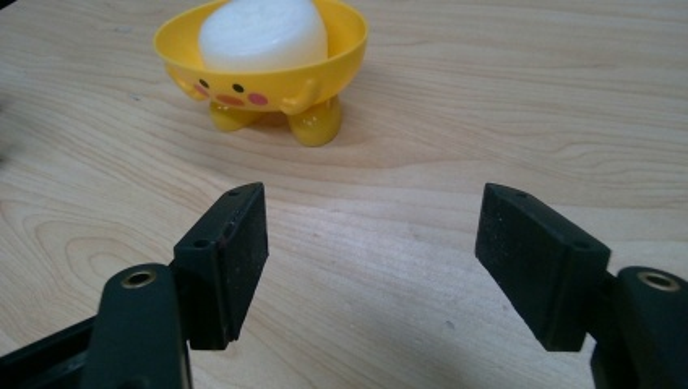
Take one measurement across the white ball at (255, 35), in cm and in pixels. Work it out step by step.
Real size ≈ 6.3 cm
Endpoints: (200, 35), (325, 35)
Size in pixels = 325 − 200 = 125 px
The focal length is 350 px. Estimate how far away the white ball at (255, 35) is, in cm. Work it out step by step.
Distance = focal length × real size ÷ size in pixels = 350 × 6.3 ÷ 125 = 17.6 cm
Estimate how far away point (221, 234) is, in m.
0.073
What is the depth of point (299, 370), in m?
0.138
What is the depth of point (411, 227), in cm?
16.6
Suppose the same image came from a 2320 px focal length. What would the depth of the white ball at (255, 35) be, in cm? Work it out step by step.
Distance = focal length × real size ÷ size in pixels = 2320 × 6.3 ÷ 125 = 116.9 cm
